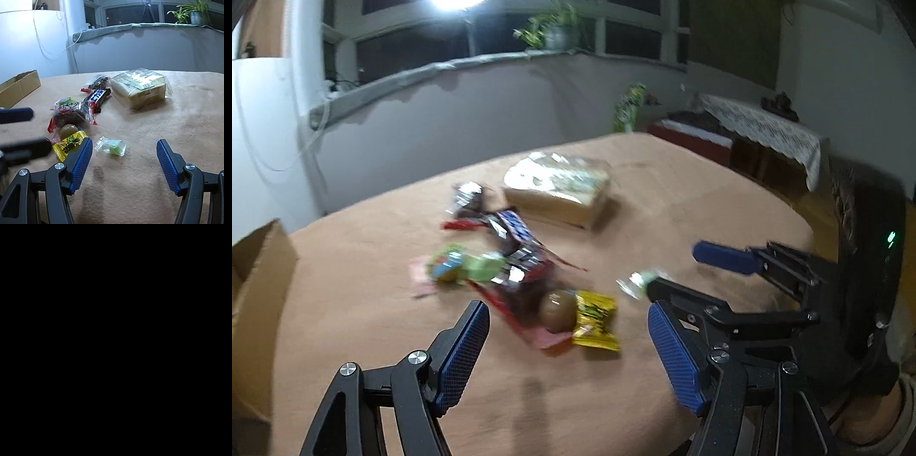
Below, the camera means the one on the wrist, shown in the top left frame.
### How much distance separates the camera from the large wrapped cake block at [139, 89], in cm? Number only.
21.3

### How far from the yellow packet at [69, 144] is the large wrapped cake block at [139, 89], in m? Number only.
0.141

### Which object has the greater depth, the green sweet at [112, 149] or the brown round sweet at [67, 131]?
brown round sweet

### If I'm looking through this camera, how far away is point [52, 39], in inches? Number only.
25.7

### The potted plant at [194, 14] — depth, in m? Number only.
0.503

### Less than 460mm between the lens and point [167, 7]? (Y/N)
N

